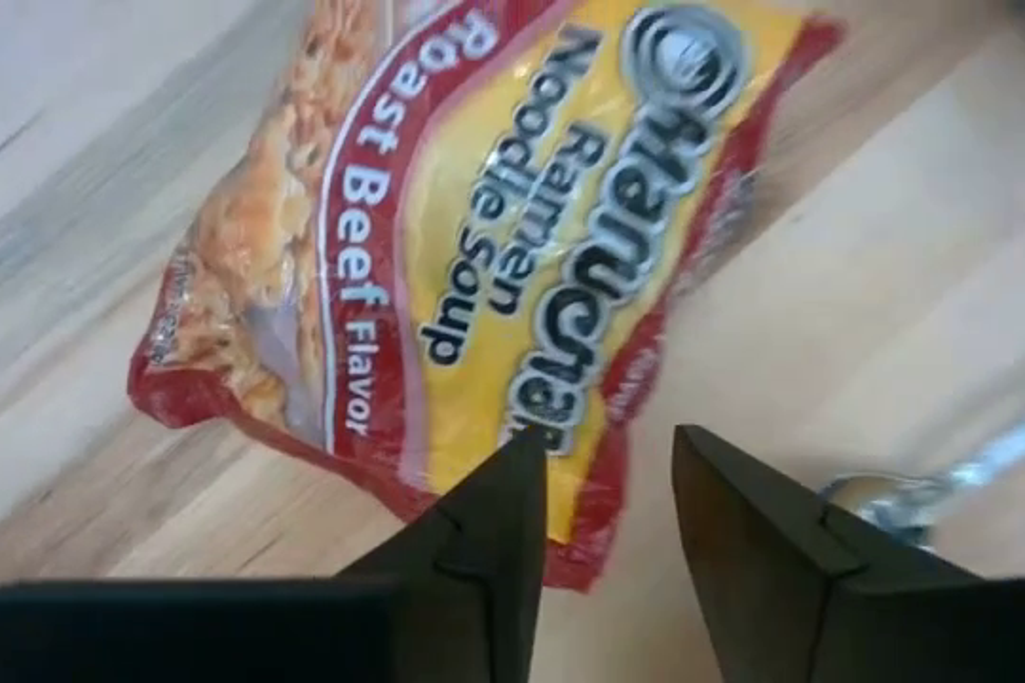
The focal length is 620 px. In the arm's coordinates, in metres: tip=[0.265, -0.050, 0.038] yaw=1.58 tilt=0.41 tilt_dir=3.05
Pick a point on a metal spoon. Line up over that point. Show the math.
Metal spoon: pixel (902, 503)
Spot straight below the gripper: (612, 448)
Offset right in the image ≈ 0.079 m
Offset up in the image ≈ -0.019 m
Image right, in the arm's axes = (cos(yaw), sin(yaw)) = (cos(1.58), sin(1.58)) = (-0.009, 1.000)
Image up, in the arm's axes = (-sin(yaw), cos(yaw)) = (-1.000, -0.009)
Move = offset right × image right + offset up × image up = 0.079 × (-0.009, 1.000) + (-0.019) × (-1.000, -0.009) = (0.018, 0.079) m
New position = tip + move = (0.265, -0.050) + (0.018, 0.079) = (0.283, 0.029) m
Length of the move = √(0.018² + 0.079²) = 0.081 m
Lined up to begin with (within 0.02 m)? 0.081 ≥ 0.02, so no
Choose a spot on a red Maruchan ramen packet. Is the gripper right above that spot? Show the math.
Red Maruchan ramen packet: pixel (464, 221)
Spot straight below the gripper: (612, 448)
Offset right in the image ≈ -0.028 m
Offset up in the image ≈ 0.042 m
Image right, in the arm's axes = (cos(yaw), sin(yaw)) = (cos(1.58), sin(1.58)) = (-0.009, 1.000)
Image up, in the arm's axes = (-sin(yaw), cos(yaw)) = (-1.000, -0.009)
Move = offset right × image right + offset up × image up = -0.028 × (-0.009, 1.000) + 0.042 × (-1.000, -0.009) = (-0.042, -0.028) m
New position = tip + move = (0.265, -0.050) + (-0.042, -0.028) = (0.223, -0.078) m
Length of the move = √((-0.042)² + (-0.028)²) = 0.050 m
Lined up (within 0.02 m)? 0.050 ≥ 0.02, so no
